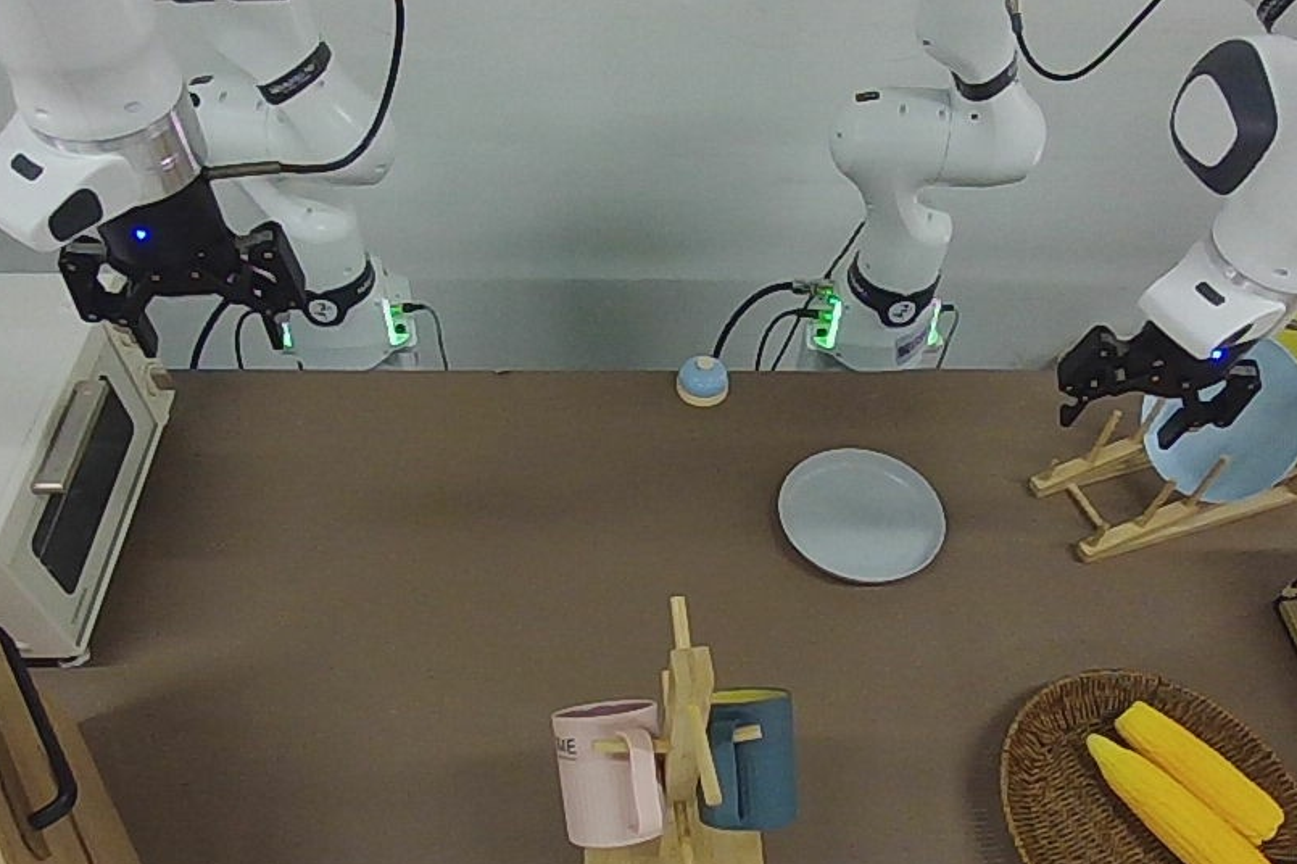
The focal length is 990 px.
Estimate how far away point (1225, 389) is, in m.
0.84
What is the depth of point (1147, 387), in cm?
82.7
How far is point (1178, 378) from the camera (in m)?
0.82
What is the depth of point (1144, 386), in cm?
82.5
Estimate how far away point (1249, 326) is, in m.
0.72
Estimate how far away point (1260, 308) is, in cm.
70.4
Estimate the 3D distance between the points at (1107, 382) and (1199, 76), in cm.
24.0
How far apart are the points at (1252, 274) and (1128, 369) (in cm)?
13.8
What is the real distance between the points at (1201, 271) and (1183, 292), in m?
0.02
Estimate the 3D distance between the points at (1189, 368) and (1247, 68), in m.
0.21
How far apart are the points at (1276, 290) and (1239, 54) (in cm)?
16.4
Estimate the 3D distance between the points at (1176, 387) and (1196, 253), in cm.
13.4
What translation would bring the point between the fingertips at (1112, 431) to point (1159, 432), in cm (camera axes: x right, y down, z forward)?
4.2, 0.2, -0.1
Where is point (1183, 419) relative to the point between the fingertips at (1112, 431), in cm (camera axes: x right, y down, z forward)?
4.6, -0.6, -3.4
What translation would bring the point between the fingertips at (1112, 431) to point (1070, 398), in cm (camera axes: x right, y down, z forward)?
-5.3, -2.5, -3.2
